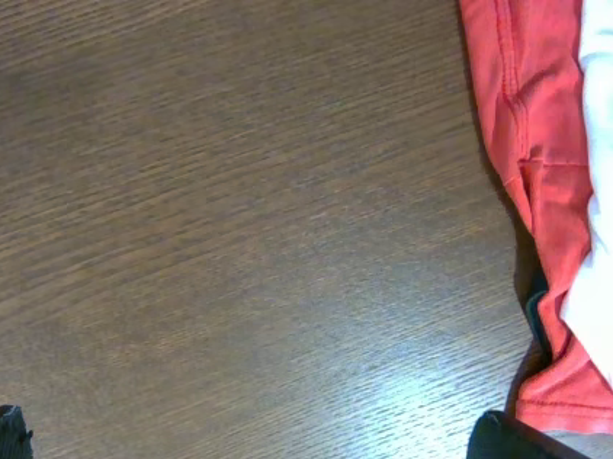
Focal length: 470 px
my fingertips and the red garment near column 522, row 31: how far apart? Around 23.3 centimeters to the red garment near column 522, row 31.
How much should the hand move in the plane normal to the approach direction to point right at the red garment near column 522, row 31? You'd move 13.0 centimeters to the right and 7.8 centimeters up.
